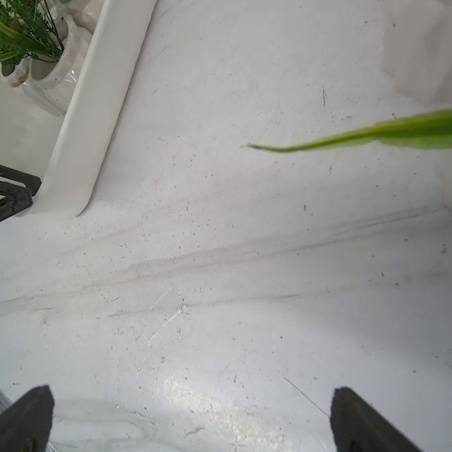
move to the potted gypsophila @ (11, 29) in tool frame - 22.0 cm left, 14.7 cm up, 34.9 cm forward
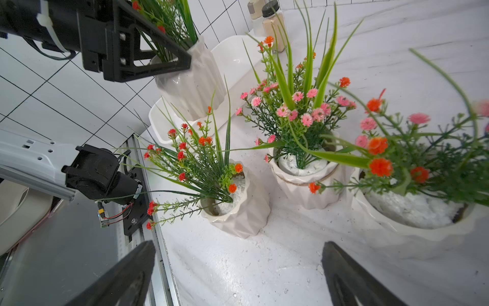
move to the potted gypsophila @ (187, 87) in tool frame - 6.8 cm left, 5.9 cm up, 17.5 cm forward
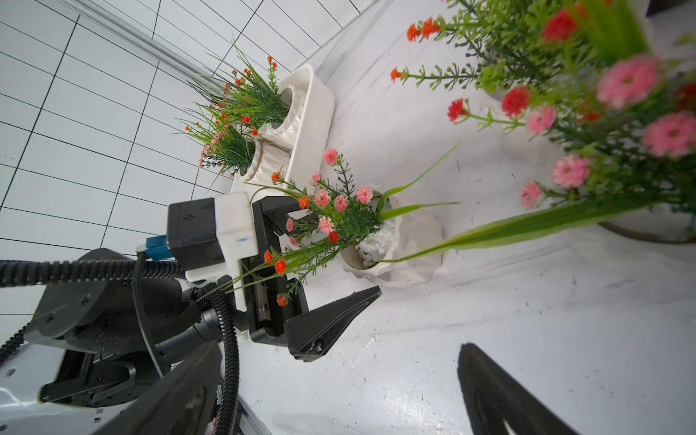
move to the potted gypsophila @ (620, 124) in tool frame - 9.4 cm right, 7.7 cm up, 2.4 cm forward
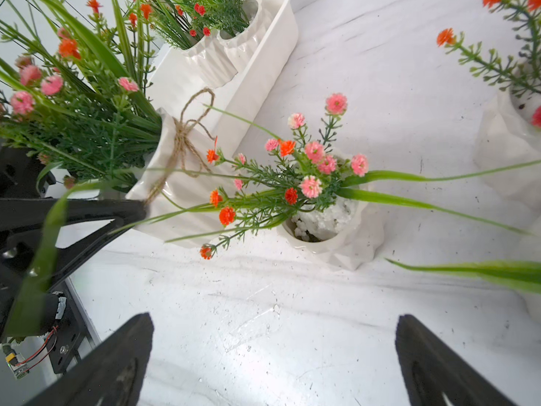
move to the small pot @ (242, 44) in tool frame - 4.8 cm left, 9.8 cm up, 34.8 cm forward
